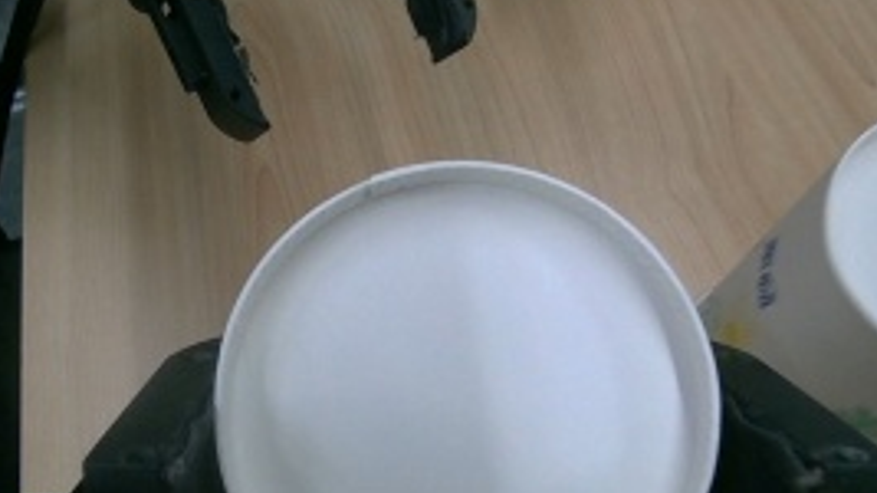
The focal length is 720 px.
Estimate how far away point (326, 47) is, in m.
0.38
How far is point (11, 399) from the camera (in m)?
0.34
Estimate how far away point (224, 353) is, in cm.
7.9
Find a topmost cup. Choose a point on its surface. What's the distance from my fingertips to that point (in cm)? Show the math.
Where the fingertips would meet: pixel (452, 402), depth ≈ 11.2 cm
Topmost cup: pixel (464, 432), depth ≈ 8.0 cm
Ahead = object depth - fingertip depth = 8.0 - 11.2 = -3.2 cm
Right of the fingertips ≈ -0.1 cm
Down from the fingertips ≈ 0.1 cm
Distance = √(ahead² + right² + down²) = √((-3.2)² + (-0.1)² + 0.1²) = 3.2 cm
